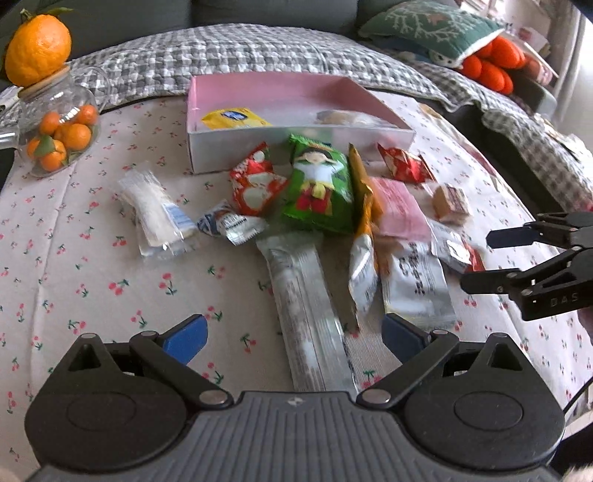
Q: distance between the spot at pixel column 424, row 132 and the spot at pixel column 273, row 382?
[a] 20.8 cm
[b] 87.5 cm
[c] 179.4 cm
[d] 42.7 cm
[d]
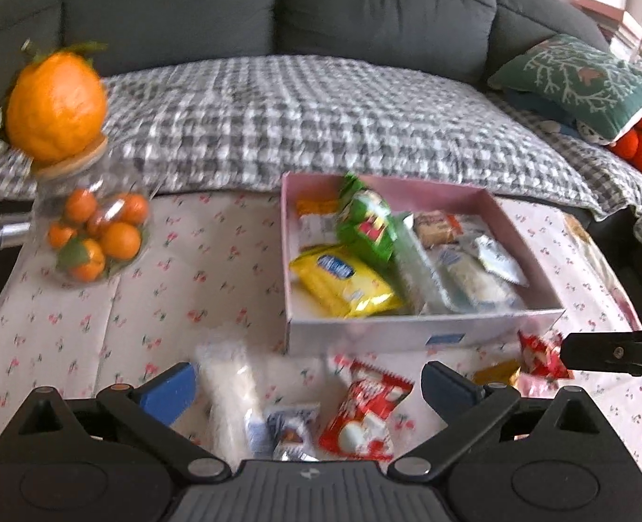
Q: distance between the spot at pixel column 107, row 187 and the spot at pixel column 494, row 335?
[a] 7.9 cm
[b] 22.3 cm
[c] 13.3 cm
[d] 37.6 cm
[d]
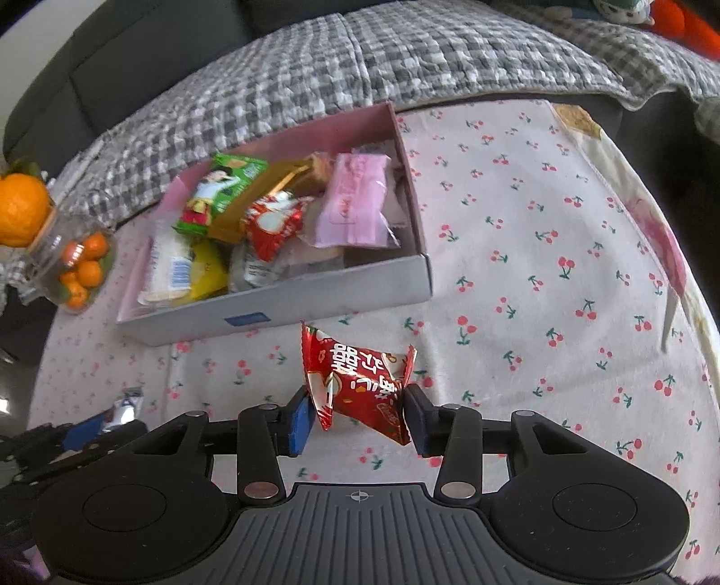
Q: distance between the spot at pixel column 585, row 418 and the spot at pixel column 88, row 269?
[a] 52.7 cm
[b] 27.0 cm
[a]
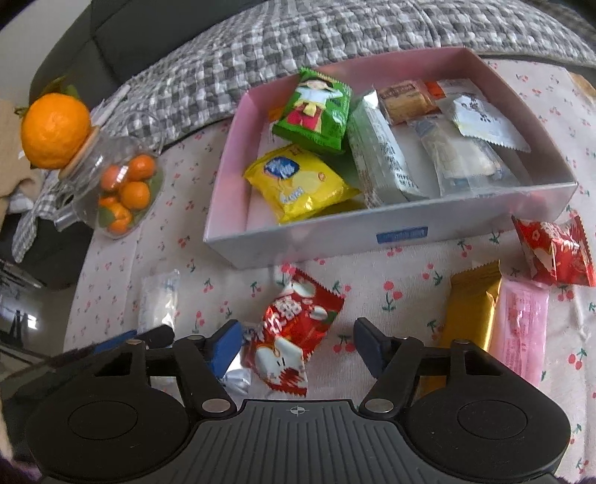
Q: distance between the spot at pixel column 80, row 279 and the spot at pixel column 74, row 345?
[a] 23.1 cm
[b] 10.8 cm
[b]
